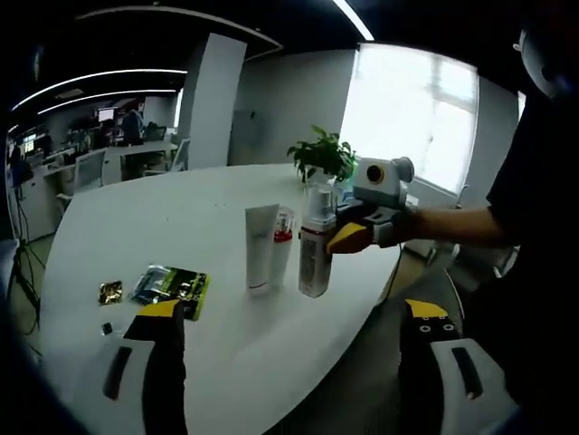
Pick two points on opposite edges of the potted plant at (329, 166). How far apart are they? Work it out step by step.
Real size ≈ 32.4 cm
Edge pixels: (306, 141), (342, 181)
Size in pixels = √((342 - 306)² + (181 - 141)²) = 54 px
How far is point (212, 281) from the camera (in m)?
0.354
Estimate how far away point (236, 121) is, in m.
3.471
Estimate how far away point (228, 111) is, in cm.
266.5
